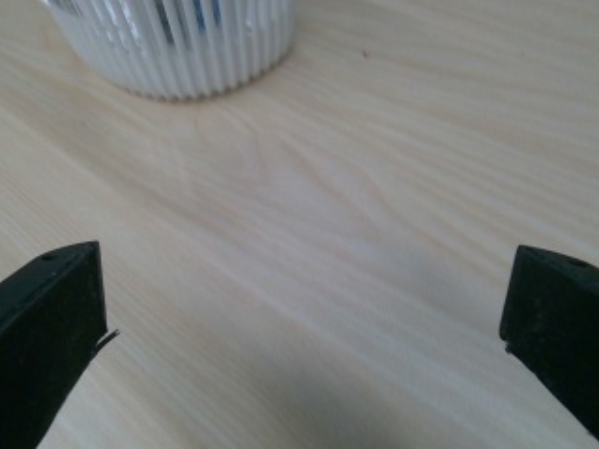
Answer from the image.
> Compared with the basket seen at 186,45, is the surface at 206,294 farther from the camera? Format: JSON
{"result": false}
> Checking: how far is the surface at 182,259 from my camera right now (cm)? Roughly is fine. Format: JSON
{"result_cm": 17}
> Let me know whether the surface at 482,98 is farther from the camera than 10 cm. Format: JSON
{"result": true}
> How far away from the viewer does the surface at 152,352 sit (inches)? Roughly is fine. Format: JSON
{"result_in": 6}
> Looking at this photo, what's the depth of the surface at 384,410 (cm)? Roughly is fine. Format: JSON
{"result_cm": 14}
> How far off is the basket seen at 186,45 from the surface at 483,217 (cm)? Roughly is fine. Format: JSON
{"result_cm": 16}
